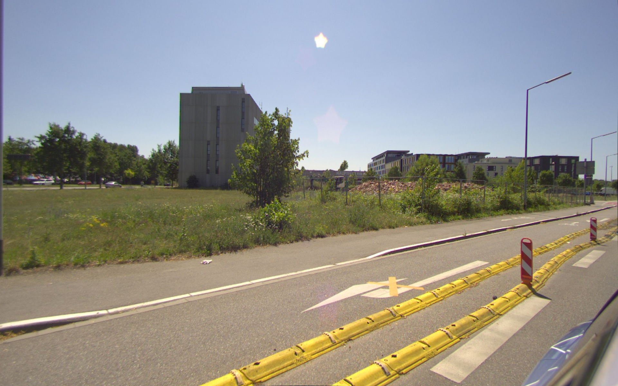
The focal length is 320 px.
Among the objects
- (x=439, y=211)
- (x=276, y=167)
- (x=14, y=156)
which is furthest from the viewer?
(x=14, y=156)

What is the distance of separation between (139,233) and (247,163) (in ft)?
26.8

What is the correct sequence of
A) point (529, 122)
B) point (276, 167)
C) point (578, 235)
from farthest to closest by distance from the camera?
point (529, 122)
point (276, 167)
point (578, 235)

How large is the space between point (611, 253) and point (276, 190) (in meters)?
12.5

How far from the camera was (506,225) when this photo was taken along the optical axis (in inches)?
529

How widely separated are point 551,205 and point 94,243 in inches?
1264

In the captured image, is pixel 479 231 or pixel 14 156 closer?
pixel 479 231

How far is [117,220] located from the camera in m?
10.4

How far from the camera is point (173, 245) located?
7066 millimetres

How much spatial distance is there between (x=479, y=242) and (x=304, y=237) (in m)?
5.02

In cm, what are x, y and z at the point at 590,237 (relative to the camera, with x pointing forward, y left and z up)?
(1067, -953, -154)

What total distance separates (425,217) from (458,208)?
12.2ft

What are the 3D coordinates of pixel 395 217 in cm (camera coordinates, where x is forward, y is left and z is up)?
(1282, -364, -109)

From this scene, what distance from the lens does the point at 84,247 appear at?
254 inches

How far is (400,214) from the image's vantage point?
13.6m

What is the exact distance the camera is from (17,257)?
5600mm

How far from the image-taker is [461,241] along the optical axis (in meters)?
9.55

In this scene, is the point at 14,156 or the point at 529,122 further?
the point at 14,156

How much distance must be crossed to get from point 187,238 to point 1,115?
3.87 meters

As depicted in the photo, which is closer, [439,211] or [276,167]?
[439,211]

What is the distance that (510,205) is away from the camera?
2085 centimetres

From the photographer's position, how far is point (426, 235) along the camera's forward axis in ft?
32.4

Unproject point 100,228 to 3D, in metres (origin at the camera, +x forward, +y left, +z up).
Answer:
(8.83, 5.65, -1.04)
